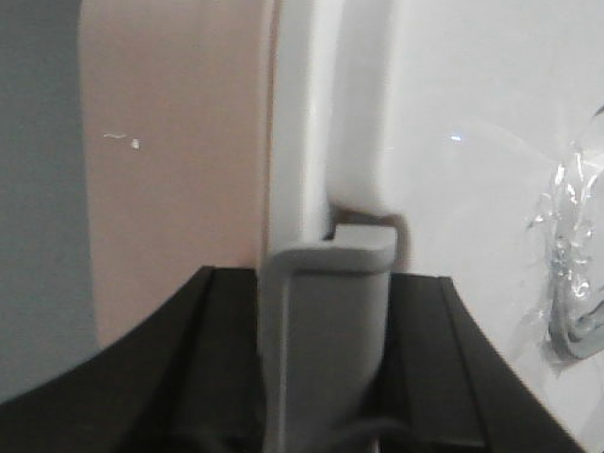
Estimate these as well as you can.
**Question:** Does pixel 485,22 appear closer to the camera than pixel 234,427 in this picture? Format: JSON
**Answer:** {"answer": false}

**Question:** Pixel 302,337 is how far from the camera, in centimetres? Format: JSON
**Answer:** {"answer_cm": 10}

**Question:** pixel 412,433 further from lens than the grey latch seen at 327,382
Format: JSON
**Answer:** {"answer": false}

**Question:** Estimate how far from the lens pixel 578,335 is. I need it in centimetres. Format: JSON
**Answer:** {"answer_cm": 21}

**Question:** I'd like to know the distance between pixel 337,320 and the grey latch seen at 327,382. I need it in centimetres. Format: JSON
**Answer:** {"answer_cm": 1}

